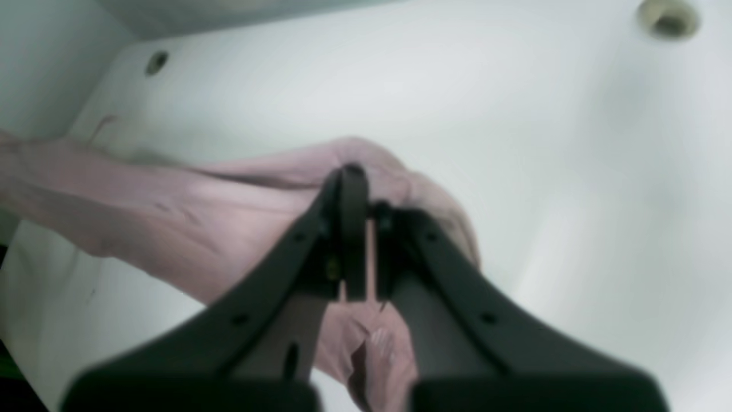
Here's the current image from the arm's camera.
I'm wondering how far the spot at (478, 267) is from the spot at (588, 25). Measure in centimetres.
29 centimetres
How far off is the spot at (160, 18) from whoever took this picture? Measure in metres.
0.71 metres
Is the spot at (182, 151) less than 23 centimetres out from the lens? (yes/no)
no
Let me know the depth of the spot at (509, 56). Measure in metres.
0.36 metres
